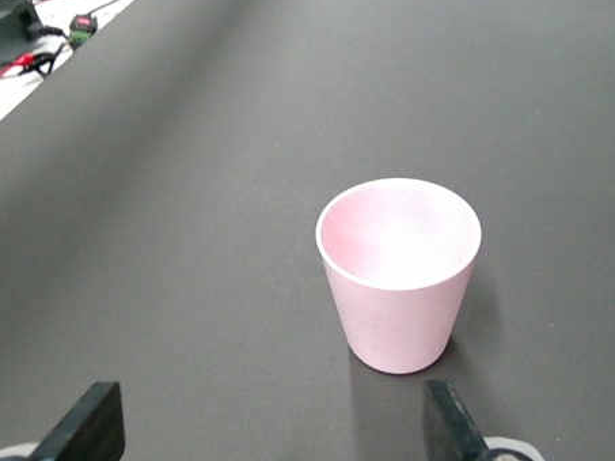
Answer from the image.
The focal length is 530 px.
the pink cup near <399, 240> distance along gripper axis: 0.130 metres
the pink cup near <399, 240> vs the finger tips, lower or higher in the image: higher
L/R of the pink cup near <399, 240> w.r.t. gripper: right
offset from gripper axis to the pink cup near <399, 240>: 0.060 metres to the right, 0.039 metres up
